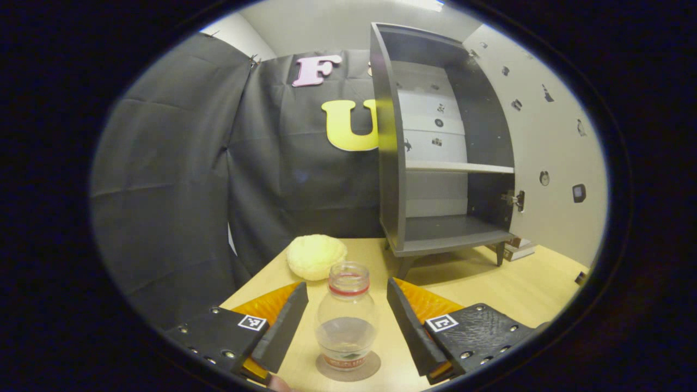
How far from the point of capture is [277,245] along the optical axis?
0.781 metres

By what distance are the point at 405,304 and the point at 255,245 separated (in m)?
0.867

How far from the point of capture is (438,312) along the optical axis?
0.255 ft

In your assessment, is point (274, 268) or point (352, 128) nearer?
point (274, 268)

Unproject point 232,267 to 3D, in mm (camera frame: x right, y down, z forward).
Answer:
(-589, 396, 689)

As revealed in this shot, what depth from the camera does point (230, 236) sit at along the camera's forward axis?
0.740m

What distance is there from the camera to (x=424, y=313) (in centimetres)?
8.1

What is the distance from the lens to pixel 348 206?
78.1 centimetres

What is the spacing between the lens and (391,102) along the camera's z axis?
1.107 feet

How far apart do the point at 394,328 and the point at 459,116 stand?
0.880 metres

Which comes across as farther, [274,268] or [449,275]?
[274,268]

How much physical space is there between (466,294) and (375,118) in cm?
87.8

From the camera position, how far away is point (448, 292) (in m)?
0.327

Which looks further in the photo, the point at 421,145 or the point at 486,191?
the point at 421,145

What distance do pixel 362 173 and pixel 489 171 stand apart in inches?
20.50

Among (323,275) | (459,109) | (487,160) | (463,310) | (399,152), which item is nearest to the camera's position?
(463,310)

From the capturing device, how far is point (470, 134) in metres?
0.544

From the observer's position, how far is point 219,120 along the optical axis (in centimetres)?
64.6

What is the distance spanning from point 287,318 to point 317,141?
797mm

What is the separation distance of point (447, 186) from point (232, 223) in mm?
1010

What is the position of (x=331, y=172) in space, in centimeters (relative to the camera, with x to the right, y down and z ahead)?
(-7.1, -13.7, 76.5)

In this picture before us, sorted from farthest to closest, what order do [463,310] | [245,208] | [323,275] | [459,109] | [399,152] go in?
[245,208], [459,109], [323,275], [399,152], [463,310]

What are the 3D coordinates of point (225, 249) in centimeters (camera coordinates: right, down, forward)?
(-58.9, 27.3, 65.6)
